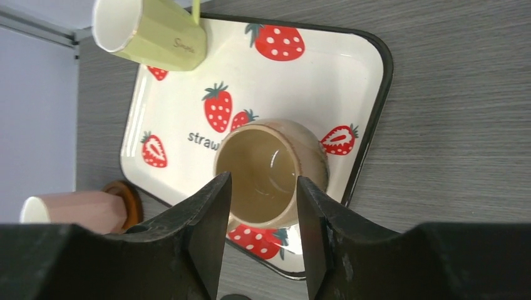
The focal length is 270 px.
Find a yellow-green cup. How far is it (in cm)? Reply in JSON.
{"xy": [146, 30], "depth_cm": 26.8}
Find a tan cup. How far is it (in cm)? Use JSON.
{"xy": [272, 151], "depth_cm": 27.1}
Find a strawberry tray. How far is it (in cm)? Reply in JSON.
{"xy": [303, 73], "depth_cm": 29.8}
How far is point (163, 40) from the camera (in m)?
0.289
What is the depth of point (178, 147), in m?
0.387
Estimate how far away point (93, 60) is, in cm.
50.0
